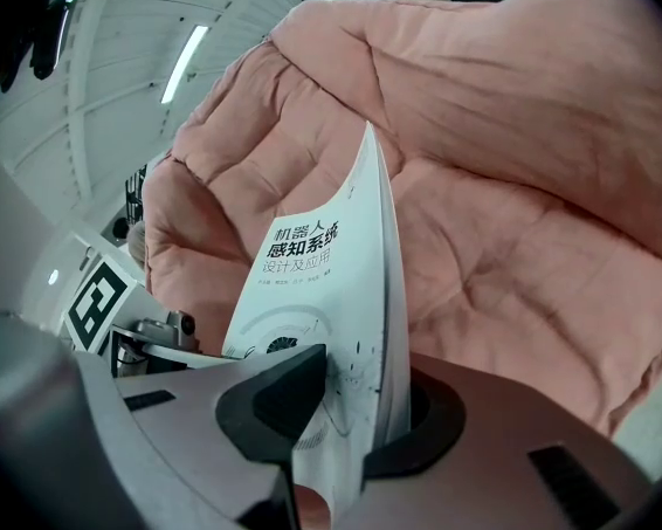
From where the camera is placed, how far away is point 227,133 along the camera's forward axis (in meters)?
0.30

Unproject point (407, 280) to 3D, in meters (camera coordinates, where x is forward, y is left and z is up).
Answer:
(0.205, -0.094, -0.019)

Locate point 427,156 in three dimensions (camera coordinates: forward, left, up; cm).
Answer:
(19.2, -12.6, 14.5)

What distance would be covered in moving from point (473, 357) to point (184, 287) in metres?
0.37

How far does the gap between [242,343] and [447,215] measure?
24.1cm

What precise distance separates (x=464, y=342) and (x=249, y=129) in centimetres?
50.1

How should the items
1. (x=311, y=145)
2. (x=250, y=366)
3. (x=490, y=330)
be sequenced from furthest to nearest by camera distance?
(x=311, y=145) > (x=490, y=330) > (x=250, y=366)

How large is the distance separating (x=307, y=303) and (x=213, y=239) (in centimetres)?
30.6

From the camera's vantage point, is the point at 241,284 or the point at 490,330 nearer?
the point at 490,330

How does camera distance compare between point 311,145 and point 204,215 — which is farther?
point 204,215

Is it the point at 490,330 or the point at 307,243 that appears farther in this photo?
the point at 307,243

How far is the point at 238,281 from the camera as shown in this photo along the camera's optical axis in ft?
0.99

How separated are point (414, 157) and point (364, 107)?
12.7cm

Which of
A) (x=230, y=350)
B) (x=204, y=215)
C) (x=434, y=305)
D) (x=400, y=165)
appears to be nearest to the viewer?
(x=230, y=350)

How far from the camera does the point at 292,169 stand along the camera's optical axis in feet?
1.06

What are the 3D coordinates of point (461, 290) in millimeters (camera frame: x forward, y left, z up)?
(153, -133, -27)

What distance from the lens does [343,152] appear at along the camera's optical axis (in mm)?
273

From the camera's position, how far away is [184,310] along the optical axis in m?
0.21

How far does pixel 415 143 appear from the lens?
0.20 m

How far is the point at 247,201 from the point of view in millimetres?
339

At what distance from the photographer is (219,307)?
24.2 centimetres

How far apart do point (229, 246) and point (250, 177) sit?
150mm

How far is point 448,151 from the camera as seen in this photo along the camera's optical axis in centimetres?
14.9
